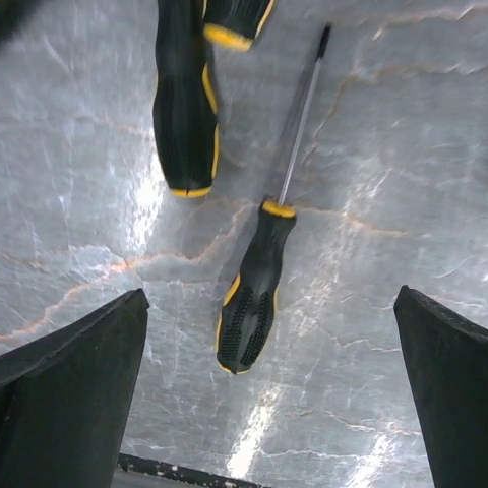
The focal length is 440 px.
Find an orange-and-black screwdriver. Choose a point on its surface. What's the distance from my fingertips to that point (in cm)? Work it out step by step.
Where the fingertips would meet: at (272, 300), depth ≈ 14.9 cm
Orange-and-black screwdriver: at (237, 36), depth ≈ 15.4 cm
Forward = object depth − fingertip depth = 15.4 − 14.9 = 0.5 cm
Right of the fingertips ≈ -1.3 cm
Down from the fingertips ≈ -9.2 cm
Distance = √(forward² + right² + down²) = √(0.5² + (-1.3)² + (-9.2)²) = 9.3 cm
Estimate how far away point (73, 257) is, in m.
0.21
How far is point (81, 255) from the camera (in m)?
0.21
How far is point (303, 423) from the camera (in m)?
0.26
